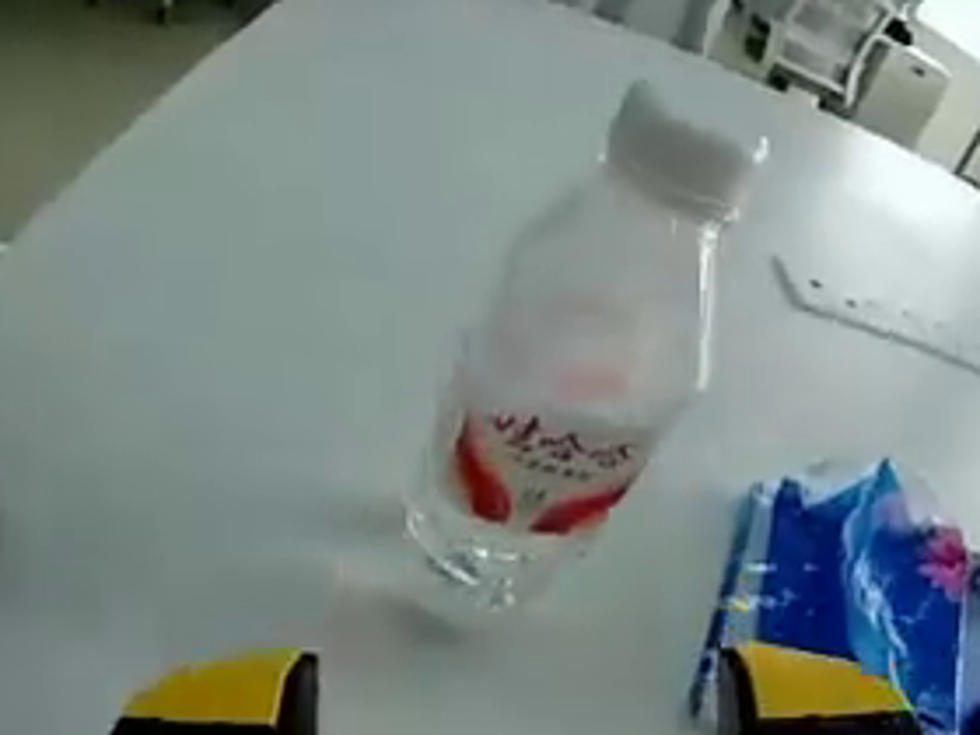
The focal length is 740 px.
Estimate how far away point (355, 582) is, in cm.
22.6
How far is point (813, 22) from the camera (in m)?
2.90
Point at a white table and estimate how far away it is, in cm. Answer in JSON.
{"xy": [253, 306], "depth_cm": 30.7}
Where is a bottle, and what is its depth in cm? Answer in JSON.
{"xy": [575, 362], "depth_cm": 15.7}
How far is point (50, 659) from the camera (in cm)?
16.6
